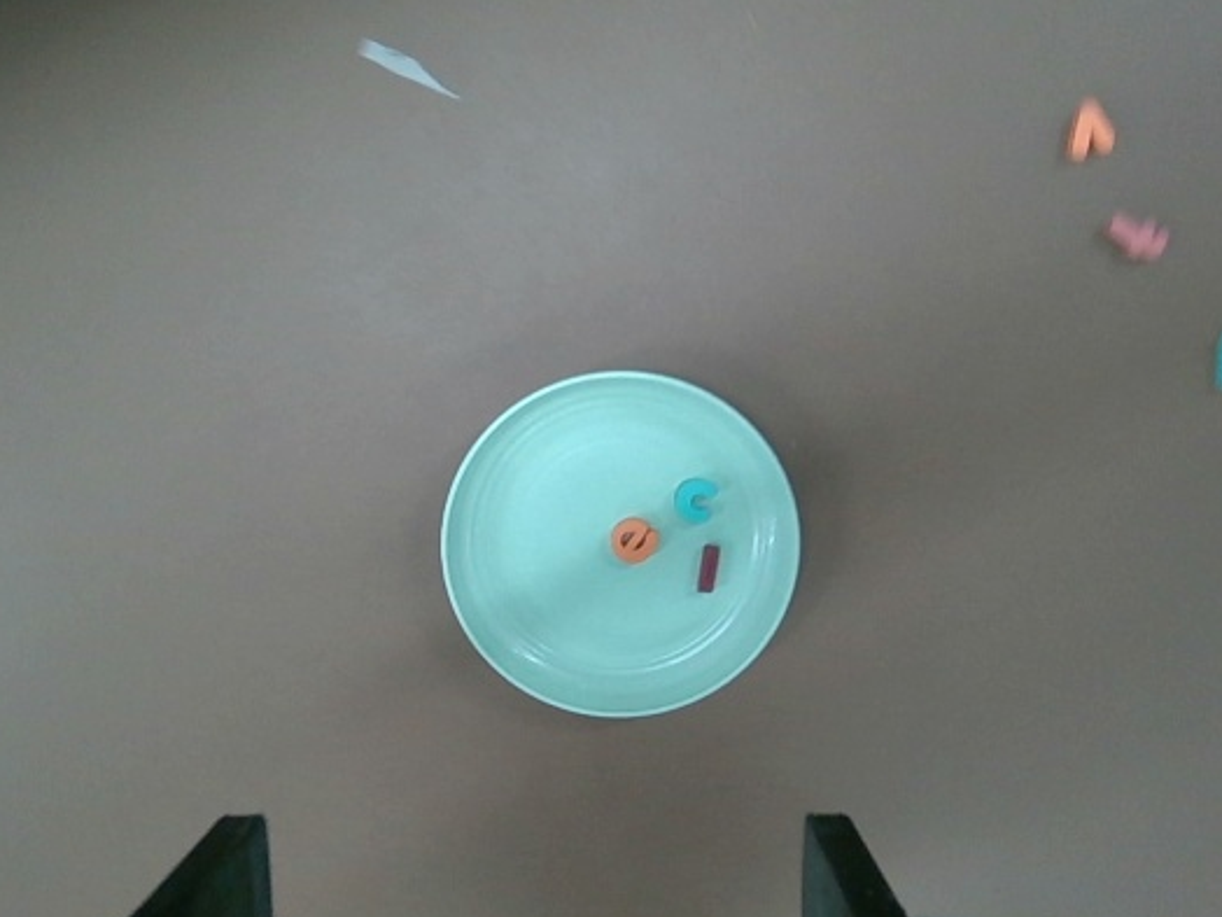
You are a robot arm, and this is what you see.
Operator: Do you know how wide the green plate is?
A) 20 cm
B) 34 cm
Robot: A)
